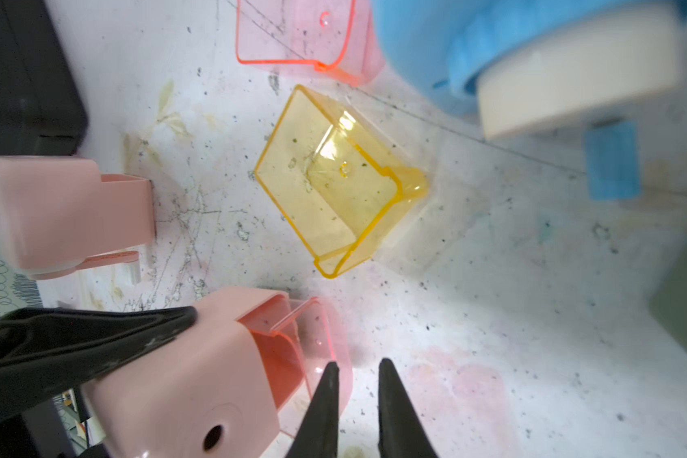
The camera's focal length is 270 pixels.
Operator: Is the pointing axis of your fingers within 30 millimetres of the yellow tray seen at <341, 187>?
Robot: No.
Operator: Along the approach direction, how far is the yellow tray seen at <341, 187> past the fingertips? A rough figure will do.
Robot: 67 millimetres.
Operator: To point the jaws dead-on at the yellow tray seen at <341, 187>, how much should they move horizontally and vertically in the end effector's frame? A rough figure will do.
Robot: Left 8 millimetres, up 40 millimetres.
